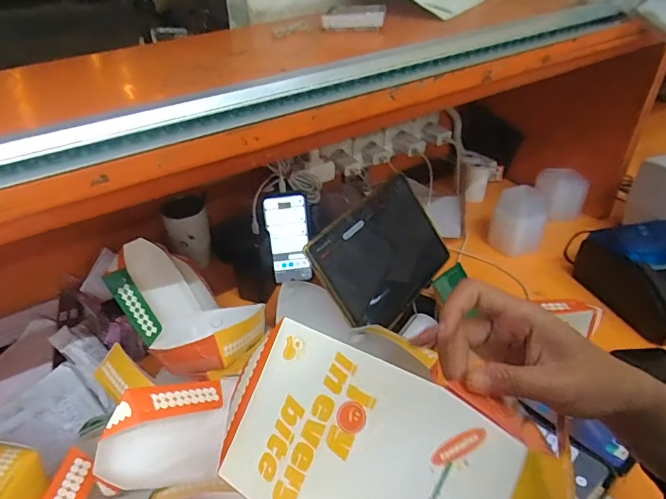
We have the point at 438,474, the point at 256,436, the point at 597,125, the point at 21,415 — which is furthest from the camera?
the point at 597,125

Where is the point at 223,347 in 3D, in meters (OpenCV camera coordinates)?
(-0.132, 0.117, 0.548)

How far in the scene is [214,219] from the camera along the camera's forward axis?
2.863 feet

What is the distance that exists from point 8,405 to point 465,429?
0.639 metres

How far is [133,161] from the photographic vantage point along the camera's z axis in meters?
0.354

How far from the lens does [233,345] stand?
1.832ft

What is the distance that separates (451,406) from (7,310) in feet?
2.669

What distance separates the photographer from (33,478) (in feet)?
1.322

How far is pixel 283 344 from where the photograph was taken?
11.91 inches

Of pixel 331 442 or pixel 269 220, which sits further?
pixel 269 220

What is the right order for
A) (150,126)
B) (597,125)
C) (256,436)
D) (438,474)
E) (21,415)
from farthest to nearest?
(597,125) > (21,415) > (150,126) > (256,436) > (438,474)

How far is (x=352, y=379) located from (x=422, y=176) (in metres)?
0.897

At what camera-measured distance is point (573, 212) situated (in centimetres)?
93.6

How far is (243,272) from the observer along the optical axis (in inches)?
32.27

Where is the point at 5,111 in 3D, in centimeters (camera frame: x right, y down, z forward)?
(-46.6, -19.7, 61.3)

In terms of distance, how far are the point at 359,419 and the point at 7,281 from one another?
0.763 meters

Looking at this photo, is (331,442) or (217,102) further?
(217,102)

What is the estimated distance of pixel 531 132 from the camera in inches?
42.34

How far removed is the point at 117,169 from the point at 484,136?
2.979 ft

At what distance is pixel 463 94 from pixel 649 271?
40.4 cm

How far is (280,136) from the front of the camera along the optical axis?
0.430m

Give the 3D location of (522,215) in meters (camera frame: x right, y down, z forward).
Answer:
(0.328, -0.061, 0.841)
